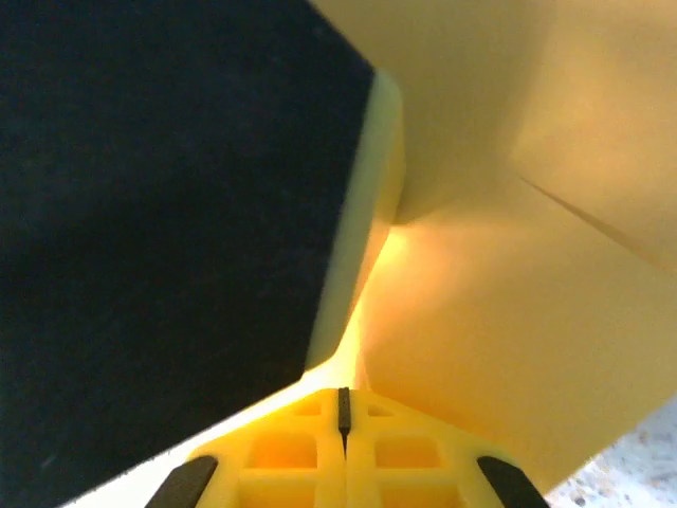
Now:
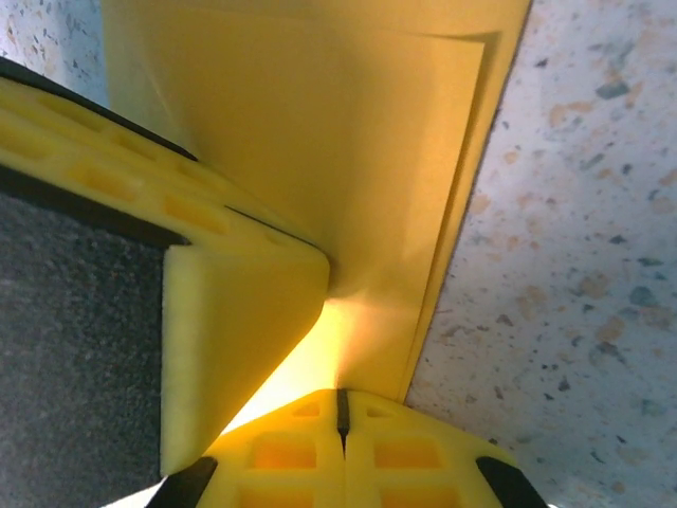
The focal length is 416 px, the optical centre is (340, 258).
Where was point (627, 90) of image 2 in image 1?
out of view
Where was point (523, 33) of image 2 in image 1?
out of view
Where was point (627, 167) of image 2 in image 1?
out of view
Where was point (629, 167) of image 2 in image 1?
out of view
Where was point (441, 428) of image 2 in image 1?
on the gripper
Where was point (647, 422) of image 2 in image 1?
out of view
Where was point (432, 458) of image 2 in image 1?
on the gripper
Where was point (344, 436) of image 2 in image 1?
on the gripper
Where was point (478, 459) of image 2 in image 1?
on the gripper
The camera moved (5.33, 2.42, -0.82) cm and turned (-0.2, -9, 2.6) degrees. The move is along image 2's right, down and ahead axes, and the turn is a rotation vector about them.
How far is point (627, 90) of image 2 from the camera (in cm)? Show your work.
Same point in image 1: out of view, so can't triangulate
Depth ~ 5.1 cm
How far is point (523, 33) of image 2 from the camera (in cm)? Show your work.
Same point in image 1: out of view, so can't triangulate
Depth ~ 5.5 cm
